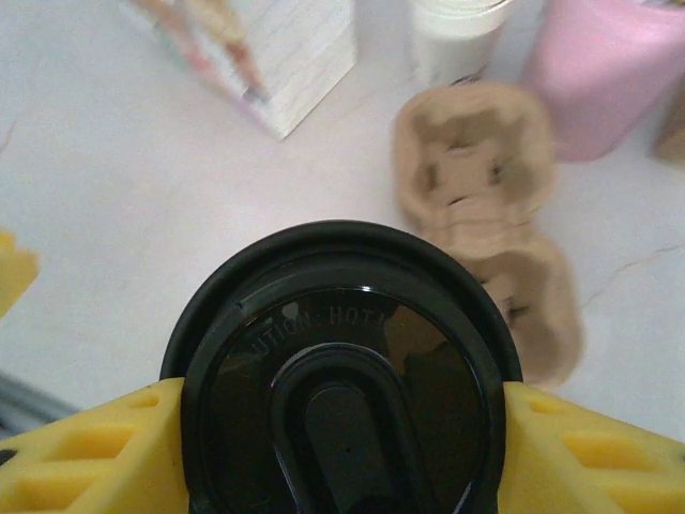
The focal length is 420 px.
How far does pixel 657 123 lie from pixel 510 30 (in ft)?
0.526

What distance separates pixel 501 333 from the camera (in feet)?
0.312

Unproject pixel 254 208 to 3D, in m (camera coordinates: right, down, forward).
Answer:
(-0.080, -0.045, 0.388)

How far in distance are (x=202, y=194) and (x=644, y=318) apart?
15.29 inches

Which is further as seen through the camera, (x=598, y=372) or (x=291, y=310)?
(x=598, y=372)

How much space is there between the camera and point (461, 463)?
0.084 m

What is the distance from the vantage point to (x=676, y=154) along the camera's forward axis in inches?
13.56

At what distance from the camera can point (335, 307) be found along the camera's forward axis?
84 mm

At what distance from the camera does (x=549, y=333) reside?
0.255m

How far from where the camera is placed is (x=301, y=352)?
0.272ft

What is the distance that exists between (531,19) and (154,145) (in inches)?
15.55

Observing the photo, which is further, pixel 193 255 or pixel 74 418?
pixel 193 255

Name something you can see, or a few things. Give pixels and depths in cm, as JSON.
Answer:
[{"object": "cardboard cup carriers", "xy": [487, 214], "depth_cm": 27.2}, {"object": "black lid", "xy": [340, 320], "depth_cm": 8.4}]

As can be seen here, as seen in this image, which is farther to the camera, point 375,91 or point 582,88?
point 375,91

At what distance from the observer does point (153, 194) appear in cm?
40.5

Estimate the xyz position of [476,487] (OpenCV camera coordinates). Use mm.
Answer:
(27, 46, 83)

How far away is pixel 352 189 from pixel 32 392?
0.331 m

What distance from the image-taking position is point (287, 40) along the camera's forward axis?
0.325 metres
